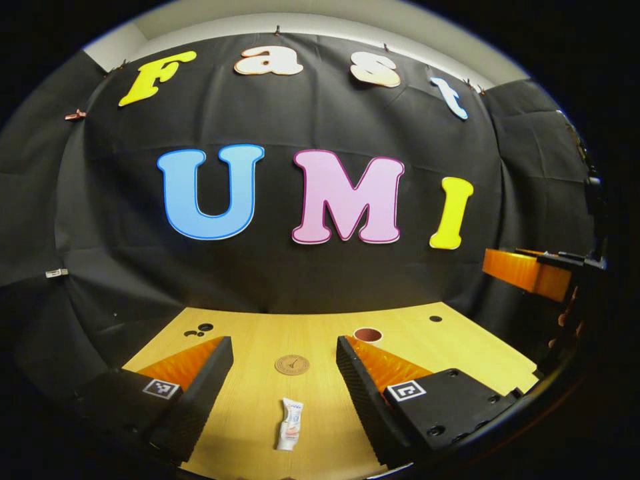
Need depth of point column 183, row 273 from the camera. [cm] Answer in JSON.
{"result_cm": 60.1}
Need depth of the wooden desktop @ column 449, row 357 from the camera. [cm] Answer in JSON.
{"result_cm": 44.6}
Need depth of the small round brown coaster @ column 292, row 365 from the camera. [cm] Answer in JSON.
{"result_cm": 44.4}
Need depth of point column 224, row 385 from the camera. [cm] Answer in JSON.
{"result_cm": 32.8}
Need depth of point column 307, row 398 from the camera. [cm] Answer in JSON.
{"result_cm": 32.9}
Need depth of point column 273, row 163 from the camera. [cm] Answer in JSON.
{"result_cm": 57.8}
